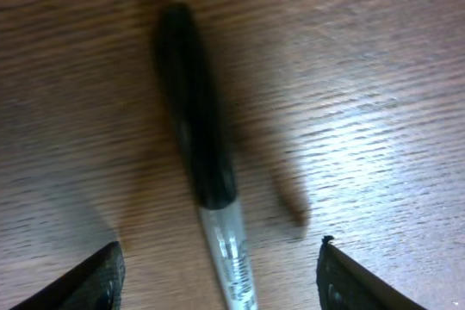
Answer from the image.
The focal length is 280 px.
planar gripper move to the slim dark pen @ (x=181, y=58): Left: 1 cm; up: 6 cm
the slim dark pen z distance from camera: 7 cm
